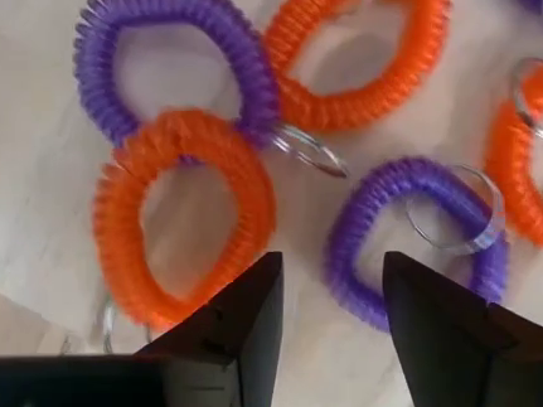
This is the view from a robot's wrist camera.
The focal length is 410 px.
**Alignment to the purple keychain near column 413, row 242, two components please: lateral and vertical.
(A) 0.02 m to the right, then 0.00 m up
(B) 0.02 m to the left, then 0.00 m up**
A

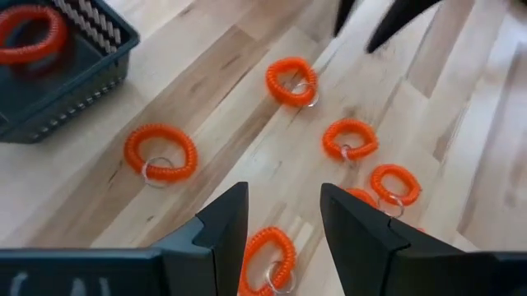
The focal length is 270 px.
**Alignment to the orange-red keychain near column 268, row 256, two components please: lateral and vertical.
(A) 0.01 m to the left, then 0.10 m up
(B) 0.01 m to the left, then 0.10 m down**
B

